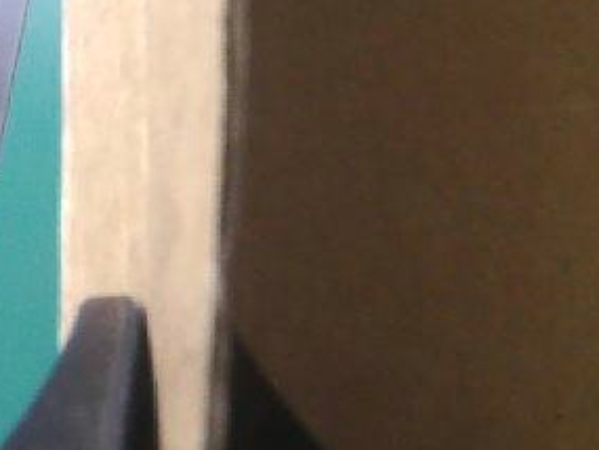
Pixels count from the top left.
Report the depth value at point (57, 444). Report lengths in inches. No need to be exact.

3

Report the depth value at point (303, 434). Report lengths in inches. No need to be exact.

4

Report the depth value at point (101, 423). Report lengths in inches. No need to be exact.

4

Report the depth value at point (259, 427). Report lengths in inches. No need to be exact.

4

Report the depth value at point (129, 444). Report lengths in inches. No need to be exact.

4

